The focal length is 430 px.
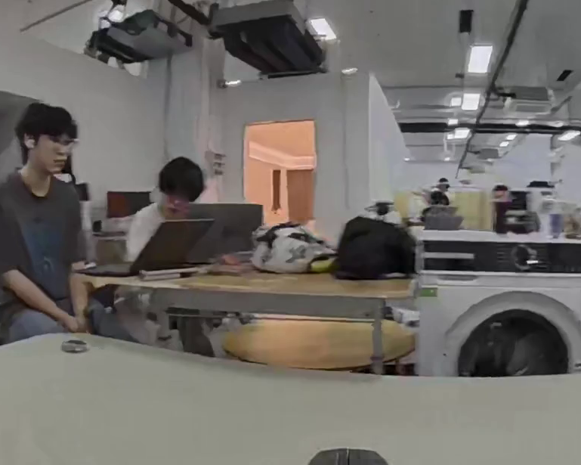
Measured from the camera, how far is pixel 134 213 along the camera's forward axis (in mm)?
5301

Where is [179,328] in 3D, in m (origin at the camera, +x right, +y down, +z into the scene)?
(-0.434, 0.363, 1.603)

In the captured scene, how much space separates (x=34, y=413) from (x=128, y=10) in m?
5.724

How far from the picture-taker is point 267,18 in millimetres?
4847

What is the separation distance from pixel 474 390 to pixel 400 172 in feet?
24.092

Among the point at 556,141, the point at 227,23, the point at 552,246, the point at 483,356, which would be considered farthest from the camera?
the point at 556,141

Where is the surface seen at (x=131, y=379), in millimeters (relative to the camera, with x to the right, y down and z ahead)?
(-343, 300, 837)

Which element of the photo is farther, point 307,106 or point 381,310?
point 307,106

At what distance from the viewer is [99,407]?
26.61 inches

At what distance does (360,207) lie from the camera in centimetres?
615.5

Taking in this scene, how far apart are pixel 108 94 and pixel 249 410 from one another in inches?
224.25

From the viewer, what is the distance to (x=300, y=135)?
649.9 cm

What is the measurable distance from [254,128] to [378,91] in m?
2.059

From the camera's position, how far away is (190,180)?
1.847 m

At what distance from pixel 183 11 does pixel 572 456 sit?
20.036 ft

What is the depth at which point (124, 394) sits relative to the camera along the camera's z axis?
0.746 m

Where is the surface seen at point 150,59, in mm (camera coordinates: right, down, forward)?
(-2135, -2593, 5980)

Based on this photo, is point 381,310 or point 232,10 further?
point 232,10

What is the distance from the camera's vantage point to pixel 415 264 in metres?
1.154

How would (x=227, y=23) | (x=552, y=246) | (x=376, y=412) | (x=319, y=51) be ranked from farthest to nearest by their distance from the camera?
(x=319, y=51), (x=227, y=23), (x=552, y=246), (x=376, y=412)

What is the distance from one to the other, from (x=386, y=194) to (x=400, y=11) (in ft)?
11.465

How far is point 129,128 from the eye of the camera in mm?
5703

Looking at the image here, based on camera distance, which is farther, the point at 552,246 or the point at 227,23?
the point at 227,23
